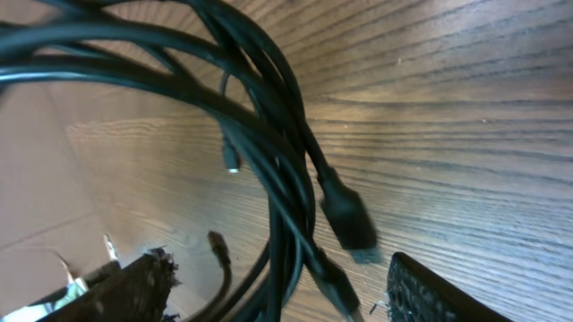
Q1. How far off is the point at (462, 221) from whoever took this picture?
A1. Roughly 14.7 centimeters.

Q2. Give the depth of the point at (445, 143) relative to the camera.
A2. Roughly 14.1 centimeters.

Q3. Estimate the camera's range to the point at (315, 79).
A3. Roughly 17.7 centimeters.

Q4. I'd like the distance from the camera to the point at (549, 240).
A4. Roughly 12.6 centimeters.

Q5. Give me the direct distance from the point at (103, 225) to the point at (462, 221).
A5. Roughly 85.1 centimeters.

